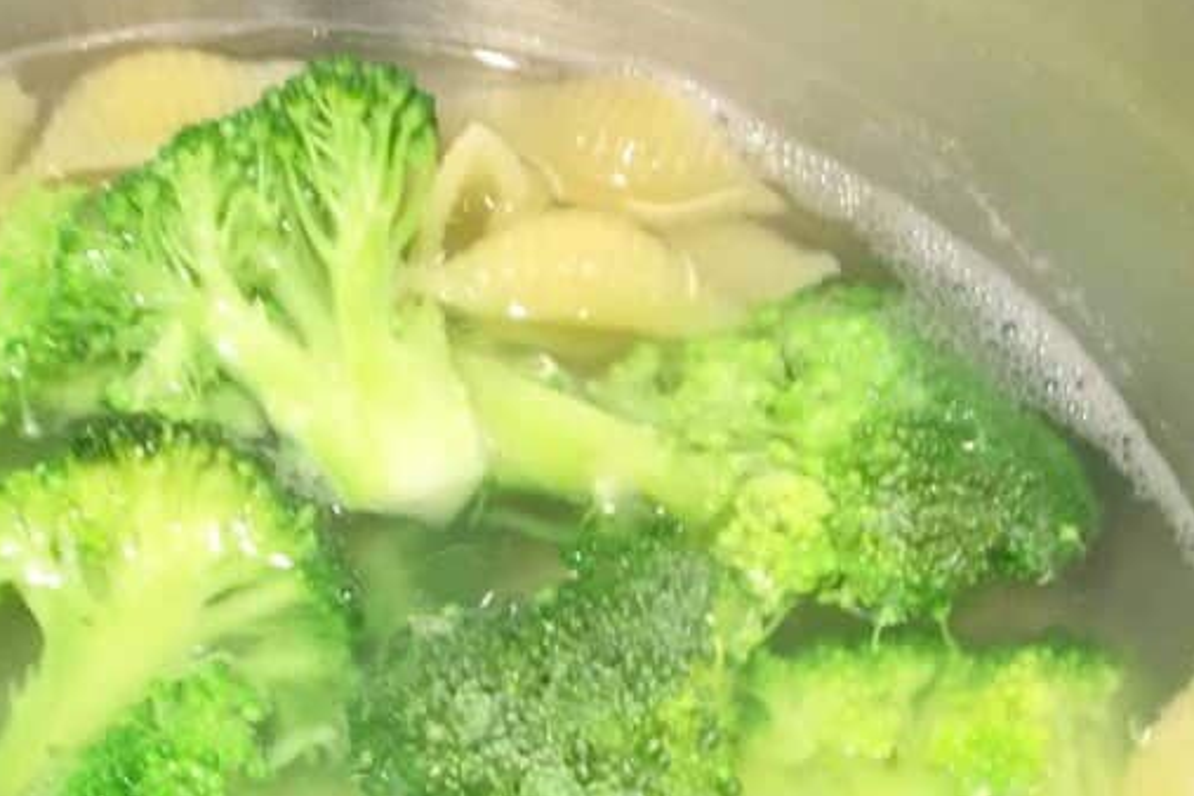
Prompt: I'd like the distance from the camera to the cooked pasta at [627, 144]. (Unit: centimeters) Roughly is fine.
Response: 39

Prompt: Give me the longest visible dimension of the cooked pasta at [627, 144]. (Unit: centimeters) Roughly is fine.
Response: 3

